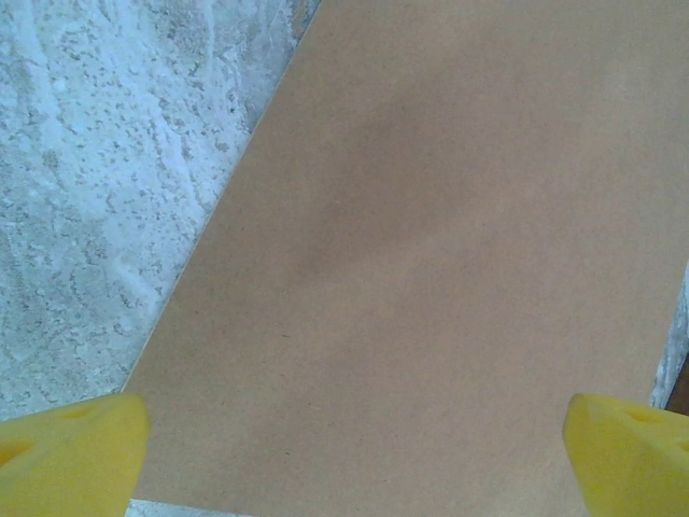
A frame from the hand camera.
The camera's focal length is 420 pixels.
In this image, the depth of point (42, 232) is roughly 10.4 centimeters.
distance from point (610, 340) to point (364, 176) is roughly 19.5 centimeters
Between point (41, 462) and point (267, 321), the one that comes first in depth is point (41, 462).
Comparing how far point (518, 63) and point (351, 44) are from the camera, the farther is point (518, 63).
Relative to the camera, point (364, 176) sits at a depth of 15.2 centimeters.
